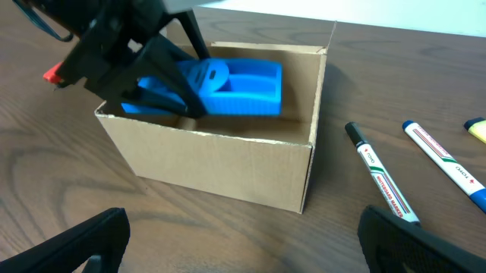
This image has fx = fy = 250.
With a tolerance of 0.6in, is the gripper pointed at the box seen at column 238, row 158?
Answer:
no
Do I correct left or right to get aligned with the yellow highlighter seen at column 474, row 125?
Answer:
right
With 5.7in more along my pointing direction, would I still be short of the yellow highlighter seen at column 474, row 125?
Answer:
yes
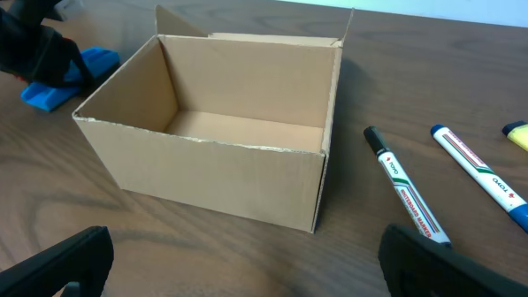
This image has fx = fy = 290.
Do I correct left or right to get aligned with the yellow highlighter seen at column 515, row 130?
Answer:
right
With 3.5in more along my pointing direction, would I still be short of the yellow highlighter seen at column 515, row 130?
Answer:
yes
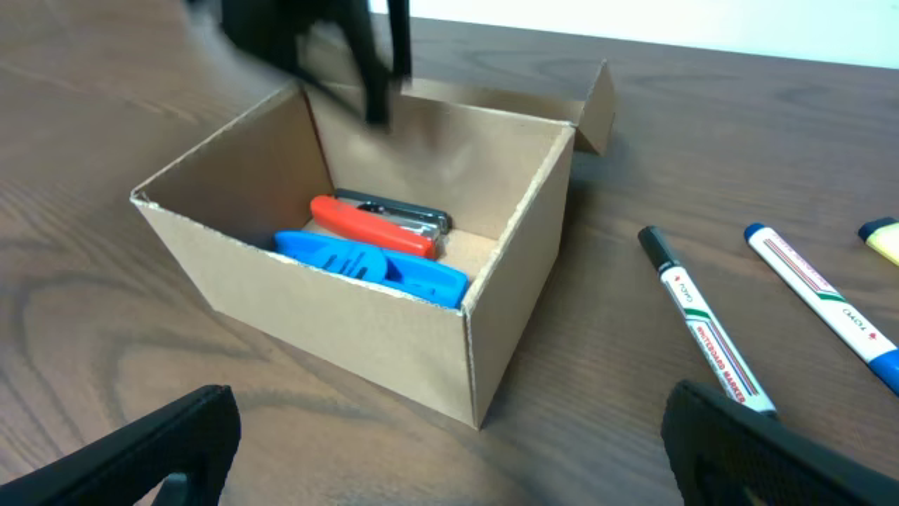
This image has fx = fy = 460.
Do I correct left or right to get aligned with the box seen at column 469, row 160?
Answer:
right
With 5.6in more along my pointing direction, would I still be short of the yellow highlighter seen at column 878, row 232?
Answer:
yes
